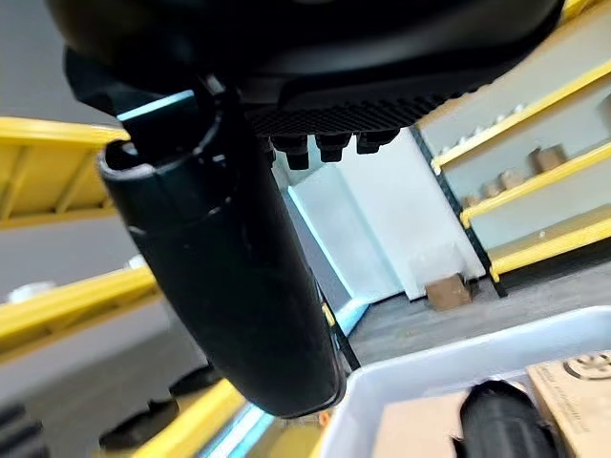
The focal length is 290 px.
Of the spot at pixel (x=597, y=274) and the spot at pixel (x=335, y=354), the more distant from the viewpoint is the spot at pixel (x=597, y=274).
A string stretched from the spot at pixel (x=543, y=167) to the spot at pixel (x=335, y=354) would measure one hundred ninety-two centimetres.
Along the camera's viewing axis, the spot at pixel (x=244, y=281) is six centimetres out.
Going straight from the spot at pixel (x=271, y=218) to the spot at pixel (x=296, y=342) covers three centimetres.
Relative to the spot at pixel (x=302, y=353), the spot at pixel (x=543, y=167) is further back by one hundred forty-two centimetres.
Along the camera's viewing axis, the spot at pixel (x=296, y=342) is eight centimetres out.
As far as I can tell, the spot at pixel (x=271, y=218) is six centimetres from the camera.
The estimated distance from the spot at pixel (x=244, y=281) to the spot at pixel (x=597, y=274) is one hundred ninety-six centimetres.
